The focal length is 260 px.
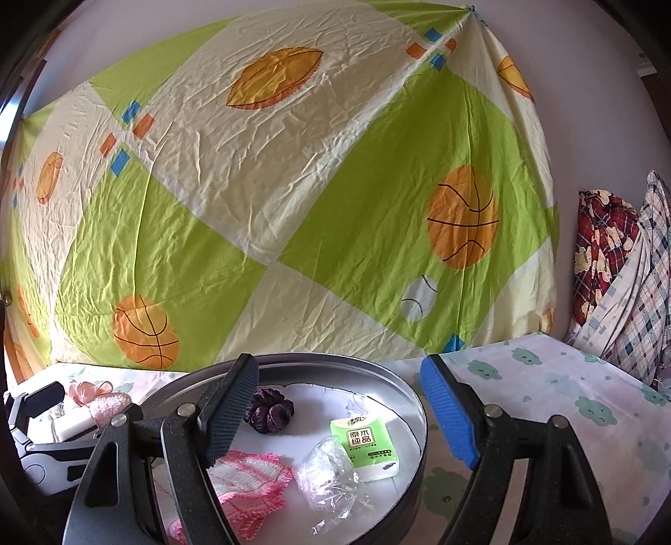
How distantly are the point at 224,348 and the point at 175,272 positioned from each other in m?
0.145

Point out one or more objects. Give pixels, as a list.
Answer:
- cloud-printed counter cover (566, 390)

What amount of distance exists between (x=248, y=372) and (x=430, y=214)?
348 millimetres

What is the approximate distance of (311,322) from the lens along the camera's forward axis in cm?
38.9

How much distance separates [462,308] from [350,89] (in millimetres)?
390

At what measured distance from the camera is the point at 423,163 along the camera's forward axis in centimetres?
34.6

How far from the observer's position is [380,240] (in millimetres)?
369

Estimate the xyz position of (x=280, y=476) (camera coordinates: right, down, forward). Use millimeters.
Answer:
(-49, 158, 170)

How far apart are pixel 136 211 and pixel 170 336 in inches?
8.26

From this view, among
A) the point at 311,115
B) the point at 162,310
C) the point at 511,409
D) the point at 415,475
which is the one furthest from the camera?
the point at 162,310

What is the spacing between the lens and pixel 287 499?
15.0 cm

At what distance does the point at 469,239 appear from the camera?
0.367 meters

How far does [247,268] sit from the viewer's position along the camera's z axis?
1.127ft

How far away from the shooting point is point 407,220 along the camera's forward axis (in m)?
0.365

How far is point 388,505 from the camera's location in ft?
0.461

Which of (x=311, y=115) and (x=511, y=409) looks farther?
(x=311, y=115)

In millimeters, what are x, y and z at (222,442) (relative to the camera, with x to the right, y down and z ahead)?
(-38, 50, 67)

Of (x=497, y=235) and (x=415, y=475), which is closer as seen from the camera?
(x=415, y=475)
